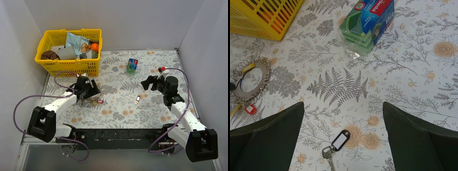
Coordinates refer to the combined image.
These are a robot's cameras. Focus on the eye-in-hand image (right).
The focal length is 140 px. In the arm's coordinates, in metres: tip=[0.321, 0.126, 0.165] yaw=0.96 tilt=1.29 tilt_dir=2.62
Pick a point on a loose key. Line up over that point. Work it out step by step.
Loose key: at (337, 143)
Spot straight below the gripper: (366, 125)
Gap right in the picture ≈ -0.061 m
Gap up in the picture ≈ -0.033 m
Picture right, in the arm's axes = (cos(yaw), sin(yaw)) = (cos(0.96), sin(0.96)) = (0.574, 0.819)
Picture up, in the arm's axes = (-sin(yaw), cos(yaw)) = (-0.819, 0.574)
Move = gap right · picture right + gap up · picture up = -0.061 · (0.574, 0.819) + (-0.033) · (-0.819, 0.574) = (-0.008, -0.069) m
Goal = tip + move = (0.321, 0.126) + (-0.008, -0.069) = (0.313, 0.057) m
Distance to move = √((-0.008)² + (-0.069)²) = 0.069 m
Already lined up (within 0.02 m)? 0.069 ≥ 0.02, so no
